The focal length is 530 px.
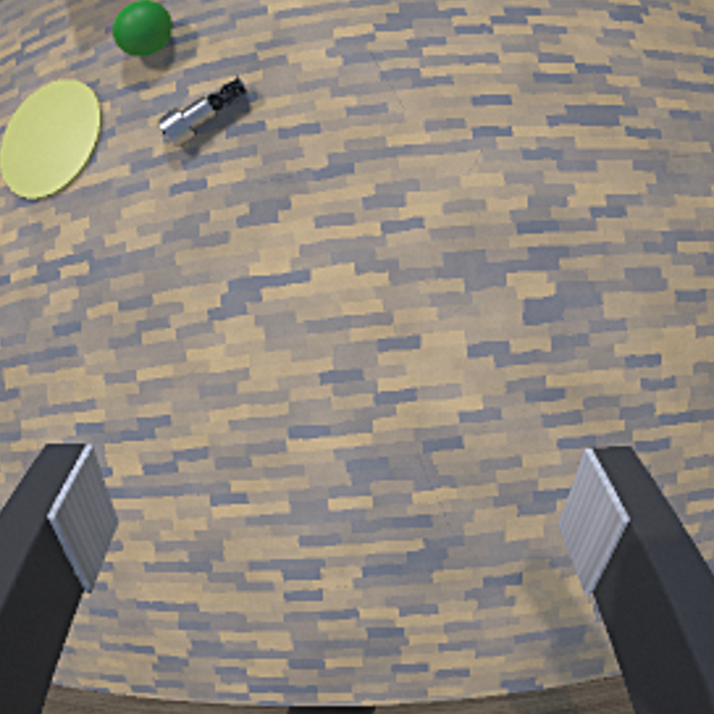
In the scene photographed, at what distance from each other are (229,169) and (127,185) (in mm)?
75

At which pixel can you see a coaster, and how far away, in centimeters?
(51,140), 33.4 centimeters

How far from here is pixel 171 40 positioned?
0.33 metres

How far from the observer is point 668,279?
306mm

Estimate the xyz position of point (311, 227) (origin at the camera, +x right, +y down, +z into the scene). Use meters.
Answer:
(-0.028, -0.081, 0.324)

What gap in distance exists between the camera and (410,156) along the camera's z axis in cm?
31.8

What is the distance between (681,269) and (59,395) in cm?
43.7

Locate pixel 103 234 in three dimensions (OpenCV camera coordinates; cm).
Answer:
(-17.4, -8.8, 33.6)

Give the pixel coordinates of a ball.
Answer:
(143, 27)

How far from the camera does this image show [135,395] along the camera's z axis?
1.104ft

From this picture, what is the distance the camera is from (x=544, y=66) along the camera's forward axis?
30.8 centimetres

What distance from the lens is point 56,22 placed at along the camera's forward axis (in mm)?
336

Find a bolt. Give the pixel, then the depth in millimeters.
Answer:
[198, 114], 309 millimeters

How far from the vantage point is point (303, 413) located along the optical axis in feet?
1.07

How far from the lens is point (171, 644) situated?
341 mm
